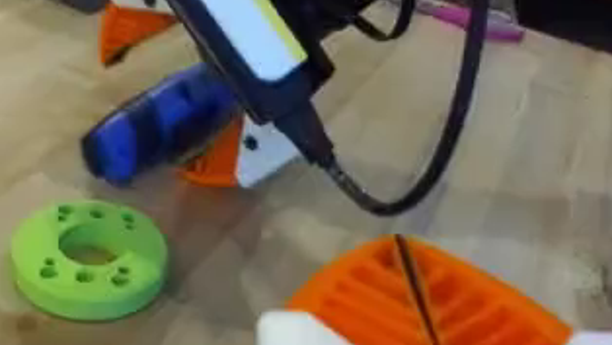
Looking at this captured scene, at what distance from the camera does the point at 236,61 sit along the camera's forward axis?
0.299 metres

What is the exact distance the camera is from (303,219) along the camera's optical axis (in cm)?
49.2

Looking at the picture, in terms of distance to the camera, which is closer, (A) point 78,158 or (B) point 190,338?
(B) point 190,338

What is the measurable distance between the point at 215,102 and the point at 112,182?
98 millimetres

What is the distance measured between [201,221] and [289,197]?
0.242 feet

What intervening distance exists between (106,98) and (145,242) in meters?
0.216

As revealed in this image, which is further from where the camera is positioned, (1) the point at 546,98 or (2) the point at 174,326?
(1) the point at 546,98

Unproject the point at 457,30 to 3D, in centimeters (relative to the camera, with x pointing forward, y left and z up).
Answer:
(88.5, -17.6, 16.6)

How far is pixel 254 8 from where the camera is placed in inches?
11.57

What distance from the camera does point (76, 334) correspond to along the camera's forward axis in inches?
14.03

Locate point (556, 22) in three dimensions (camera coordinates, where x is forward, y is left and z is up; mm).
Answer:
(1642, -534, 320)

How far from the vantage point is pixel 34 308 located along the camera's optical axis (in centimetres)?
36.5

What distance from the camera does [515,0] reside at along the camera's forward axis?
1675mm

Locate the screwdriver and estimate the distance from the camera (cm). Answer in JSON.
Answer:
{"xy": [158, 123], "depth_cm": 48.6}

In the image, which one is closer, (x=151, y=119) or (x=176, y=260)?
(x=176, y=260)

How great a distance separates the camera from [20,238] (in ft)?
1.247

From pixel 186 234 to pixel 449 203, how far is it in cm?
21.2

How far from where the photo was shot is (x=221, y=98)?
0.522 metres
